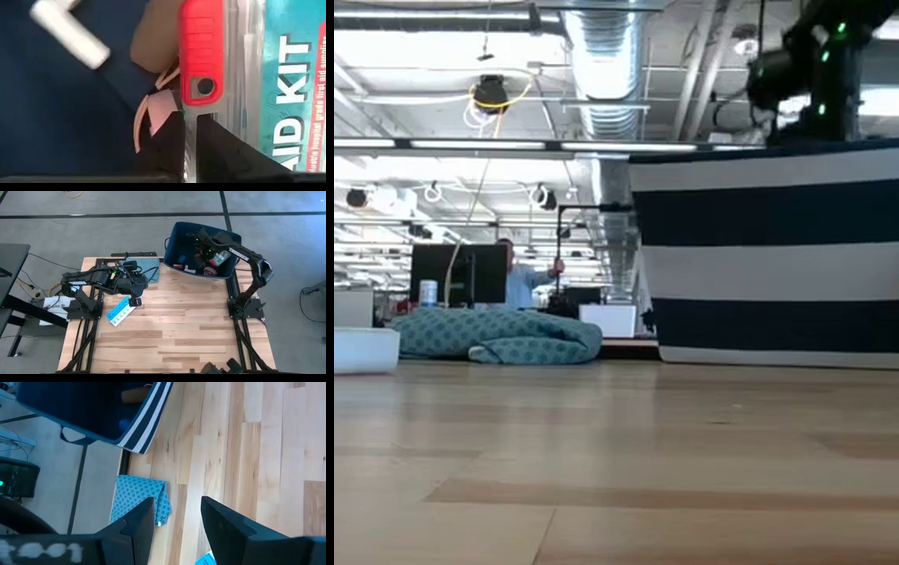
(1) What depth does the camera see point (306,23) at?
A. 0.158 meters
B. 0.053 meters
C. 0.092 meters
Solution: C
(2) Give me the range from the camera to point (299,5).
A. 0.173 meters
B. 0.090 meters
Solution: B
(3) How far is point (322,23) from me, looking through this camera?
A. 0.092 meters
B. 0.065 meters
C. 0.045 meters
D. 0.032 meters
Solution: A
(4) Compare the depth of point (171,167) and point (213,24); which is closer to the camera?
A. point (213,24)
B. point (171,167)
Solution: B
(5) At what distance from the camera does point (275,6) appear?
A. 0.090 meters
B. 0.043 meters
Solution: A
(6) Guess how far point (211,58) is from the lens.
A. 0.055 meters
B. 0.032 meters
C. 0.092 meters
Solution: C
